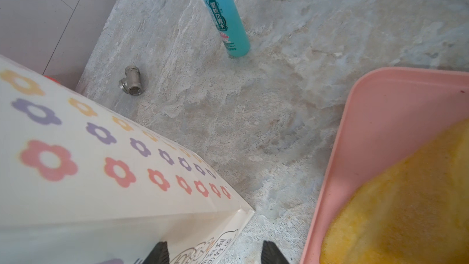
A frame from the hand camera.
* **which nearer the metal pipe fitting at (x=132, y=85) or the blue bottle at (x=222, y=14):** The blue bottle
* **gripper opening for the metal pipe fitting at (x=132, y=85):** 40 mm
* **the pink tray at (x=382, y=111) or the bag at (x=65, y=165) farther away:** The pink tray
* **line length the bag at (x=65, y=165) to the metal pipe fitting at (x=132, y=85):** 305 mm
* **the pink tray at (x=382, y=111) → the blue bottle at (x=222, y=14) length:** 199 mm
